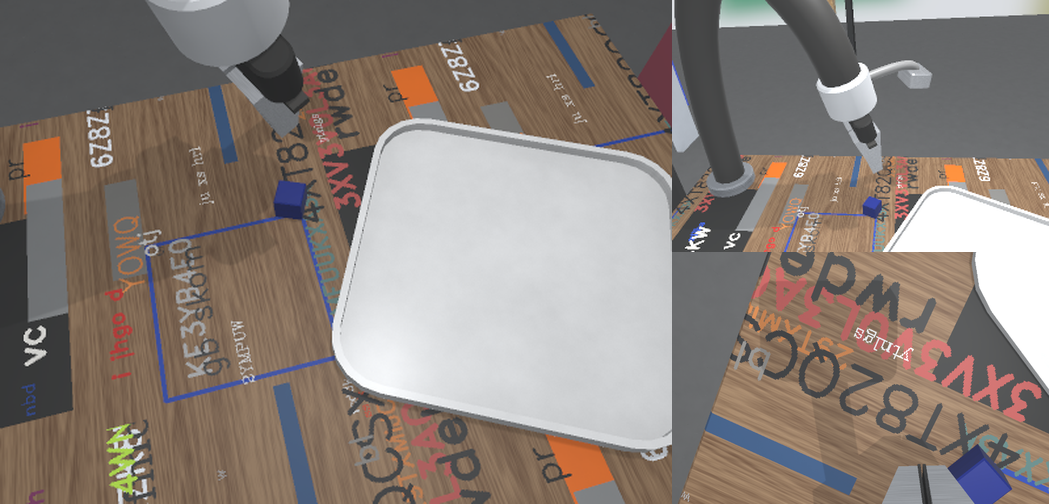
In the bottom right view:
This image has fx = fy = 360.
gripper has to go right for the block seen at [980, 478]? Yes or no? yes
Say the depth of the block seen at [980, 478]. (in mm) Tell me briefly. I'd estimate 194 mm.
